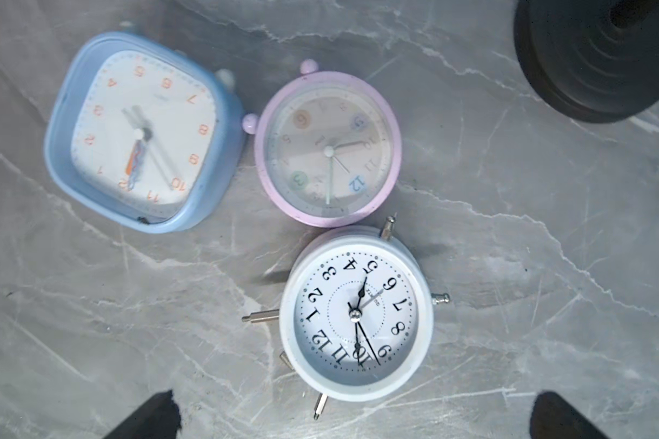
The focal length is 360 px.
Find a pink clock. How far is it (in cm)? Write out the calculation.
Pixel: (327, 135)
Opposite edges: (276, 94), (380, 204)
Apparent span = sqrt((380 - 276)**2 + (204 - 94)**2) = 151 px
Physical span ~ 8.3 cm
Depth = focal length * physical span / apparent span = 360 * 8.3 / 151 = 19.8 cm
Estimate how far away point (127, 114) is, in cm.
20.3
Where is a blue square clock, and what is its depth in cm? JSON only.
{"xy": [144, 138], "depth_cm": 19.9}
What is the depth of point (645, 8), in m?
0.211
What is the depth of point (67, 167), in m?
0.200
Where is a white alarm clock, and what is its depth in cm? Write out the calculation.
Pixel: (356, 309)
Opposite edges: (304, 249), (403, 384)
Apparent span = sqrt((403 - 304)**2 + (384 - 249)**2) = 167 px
Physical span ~ 8.3 cm
Depth = focal length * physical span / apparent span = 360 * 8.3 / 167 = 17.9 cm
